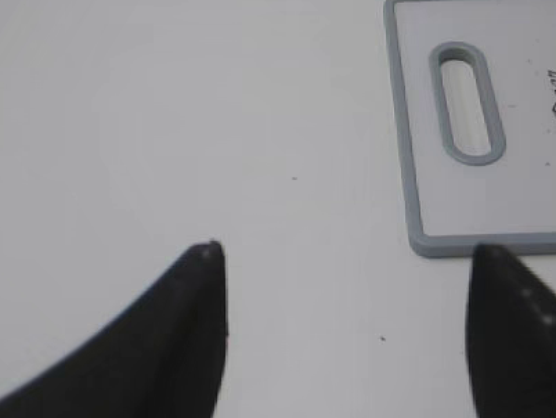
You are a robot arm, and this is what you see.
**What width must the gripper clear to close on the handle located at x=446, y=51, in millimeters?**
40 mm wide.

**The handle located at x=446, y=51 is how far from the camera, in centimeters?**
The handle located at x=446, y=51 sits about 49.4 cm away.

